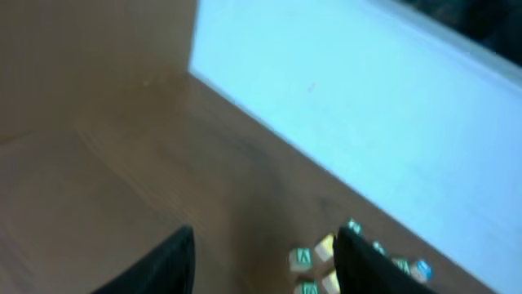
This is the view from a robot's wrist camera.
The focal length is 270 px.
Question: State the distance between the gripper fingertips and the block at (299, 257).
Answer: 0.408 meters.

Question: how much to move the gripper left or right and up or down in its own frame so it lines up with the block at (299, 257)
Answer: Right by 0.065 meters and down by 0.306 meters.

